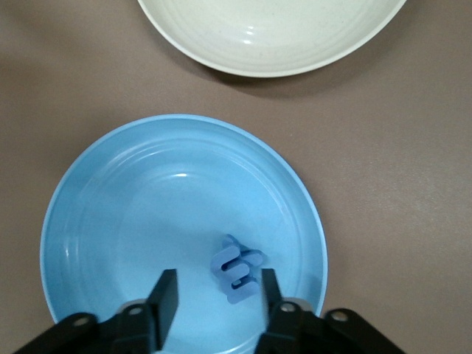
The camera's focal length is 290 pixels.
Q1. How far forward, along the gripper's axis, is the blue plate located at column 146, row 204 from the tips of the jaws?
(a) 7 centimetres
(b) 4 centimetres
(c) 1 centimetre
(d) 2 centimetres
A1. (a)

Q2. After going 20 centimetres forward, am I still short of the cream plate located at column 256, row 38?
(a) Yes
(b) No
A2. (b)

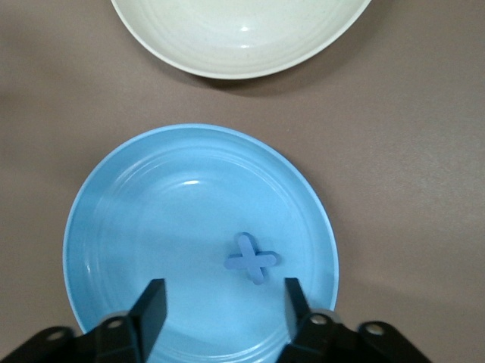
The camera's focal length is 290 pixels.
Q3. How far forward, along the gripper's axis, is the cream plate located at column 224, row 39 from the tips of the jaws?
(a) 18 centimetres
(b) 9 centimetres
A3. (b)

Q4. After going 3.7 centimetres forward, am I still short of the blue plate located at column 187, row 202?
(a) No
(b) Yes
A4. (b)

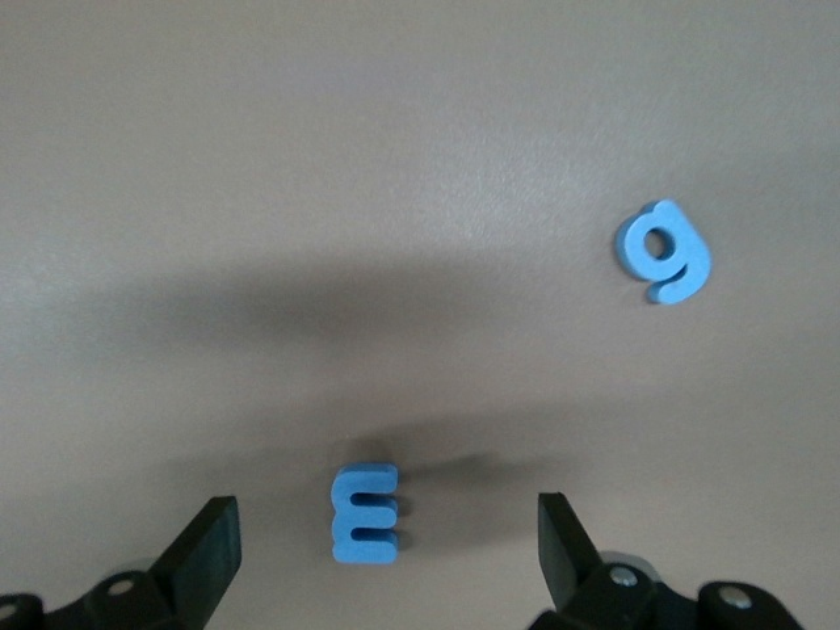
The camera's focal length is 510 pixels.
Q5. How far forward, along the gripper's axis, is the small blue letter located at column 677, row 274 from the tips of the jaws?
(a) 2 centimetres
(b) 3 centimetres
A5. (a)

